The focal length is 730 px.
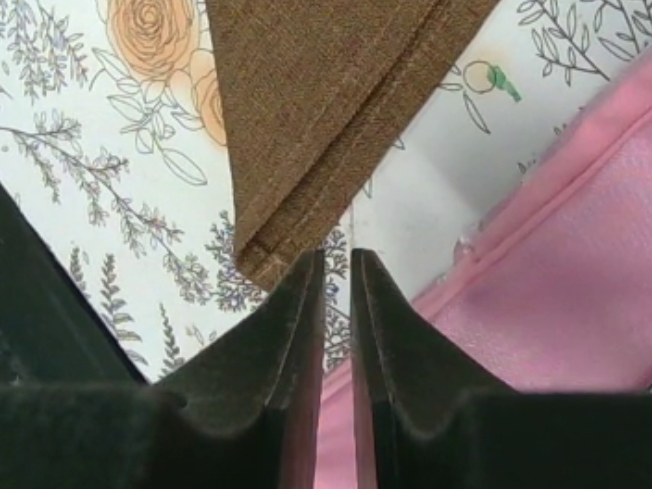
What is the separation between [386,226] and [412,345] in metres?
0.11

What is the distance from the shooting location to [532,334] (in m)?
0.18

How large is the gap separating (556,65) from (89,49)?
0.532 ft

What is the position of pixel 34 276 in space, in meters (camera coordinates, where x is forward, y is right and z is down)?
(0.311, -0.123, 0.013)

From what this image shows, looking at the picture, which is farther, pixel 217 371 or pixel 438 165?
pixel 438 165

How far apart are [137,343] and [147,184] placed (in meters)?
0.07

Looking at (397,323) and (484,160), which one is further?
(484,160)

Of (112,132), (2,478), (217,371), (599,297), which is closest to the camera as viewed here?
(2,478)

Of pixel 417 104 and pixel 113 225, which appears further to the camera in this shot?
pixel 113 225

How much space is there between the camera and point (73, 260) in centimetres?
28.9

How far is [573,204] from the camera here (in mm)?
159

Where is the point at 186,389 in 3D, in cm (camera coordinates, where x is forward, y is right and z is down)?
(8.1, -1.5, 1.6)

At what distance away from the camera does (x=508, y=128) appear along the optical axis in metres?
0.17

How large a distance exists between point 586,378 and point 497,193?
49mm

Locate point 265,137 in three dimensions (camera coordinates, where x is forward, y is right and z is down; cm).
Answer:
(20.8, -1.7, -3.1)

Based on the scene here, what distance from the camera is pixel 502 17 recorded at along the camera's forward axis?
16.6 centimetres

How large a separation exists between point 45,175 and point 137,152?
5.6 cm

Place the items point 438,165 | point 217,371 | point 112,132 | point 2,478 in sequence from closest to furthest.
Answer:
point 2,478, point 217,371, point 438,165, point 112,132

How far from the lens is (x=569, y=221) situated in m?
0.16

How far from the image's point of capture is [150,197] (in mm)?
253

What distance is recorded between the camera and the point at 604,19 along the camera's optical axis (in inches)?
6.07

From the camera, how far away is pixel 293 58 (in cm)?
19.5

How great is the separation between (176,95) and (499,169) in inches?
4.31
